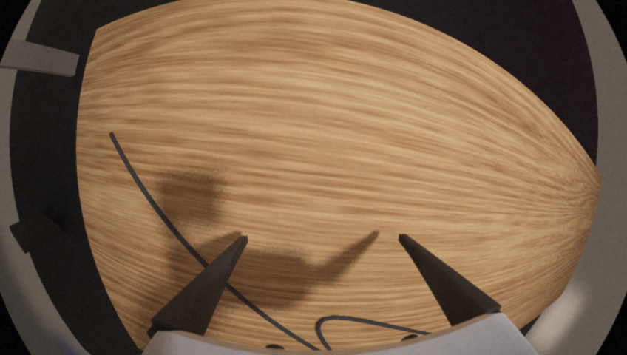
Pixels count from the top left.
From the end effector fingertips to the spot at pixel (469,196) it is 142 millimeters.
From the end effector fingertips to the spot at pixel (392,43) it is 154 millimeters.
From the end effector fingertips to the spot at pixel (263,336) it is 153 millimeters.
